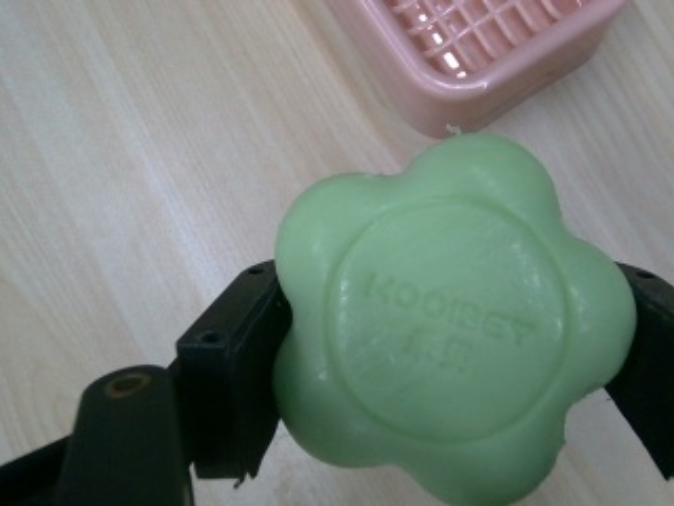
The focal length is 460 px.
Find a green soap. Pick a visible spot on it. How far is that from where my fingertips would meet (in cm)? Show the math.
Where the fingertips would meet: at (433, 279), depth ≈ 11.2 cm
Green soap: at (464, 315), depth ≈ 7.0 cm
Ahead = object depth - fingertip depth = 7.0 - 11.2 = -4.2 cm
Right of the fingertips ≈ 0.1 cm
Down from the fingertips ≈ 0.3 cm
Straight-line distance = √(ahead² + right² + down²) = √((-4.2)² + 0.1² + 0.3²) = 4.2 cm
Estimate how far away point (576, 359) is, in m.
0.070
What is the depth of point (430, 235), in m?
0.071
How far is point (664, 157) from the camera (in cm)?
17.0
